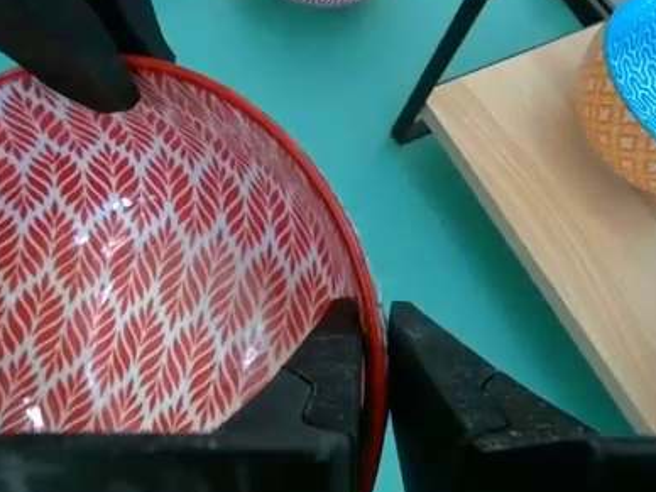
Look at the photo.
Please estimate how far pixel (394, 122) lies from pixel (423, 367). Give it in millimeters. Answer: 286mm.
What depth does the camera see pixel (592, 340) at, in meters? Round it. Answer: 0.28m.
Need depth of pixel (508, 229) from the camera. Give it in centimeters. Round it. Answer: 30cm.
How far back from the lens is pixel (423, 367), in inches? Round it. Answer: 3in.
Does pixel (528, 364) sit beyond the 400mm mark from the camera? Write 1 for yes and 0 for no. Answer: 0
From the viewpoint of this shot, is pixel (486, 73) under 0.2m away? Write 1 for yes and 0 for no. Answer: 0
